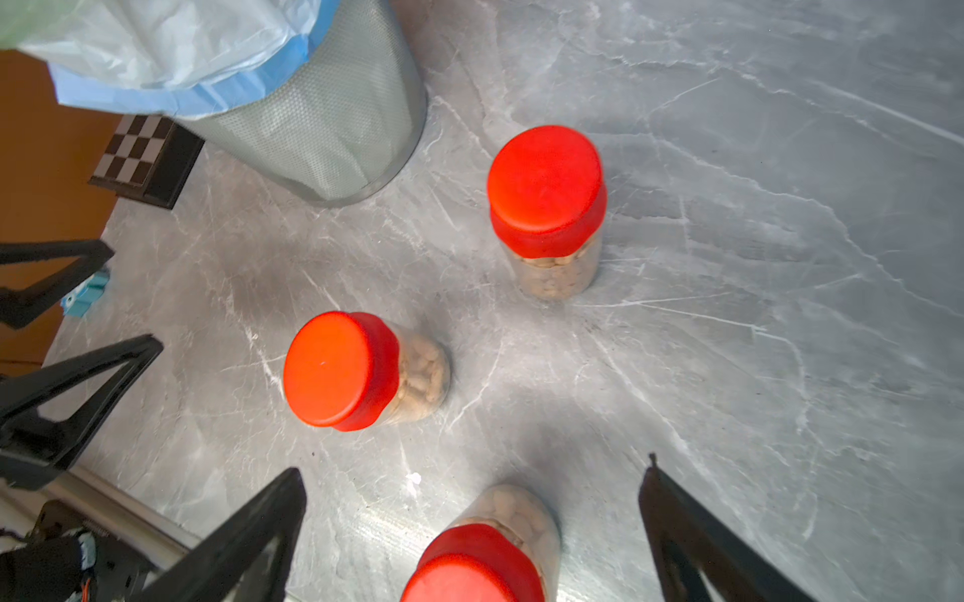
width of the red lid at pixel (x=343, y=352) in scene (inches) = 2.8
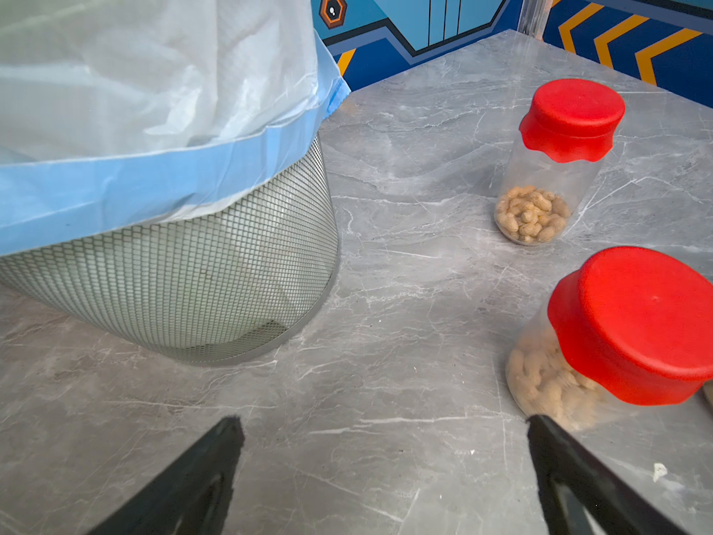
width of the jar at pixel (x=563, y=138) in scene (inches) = 2.8
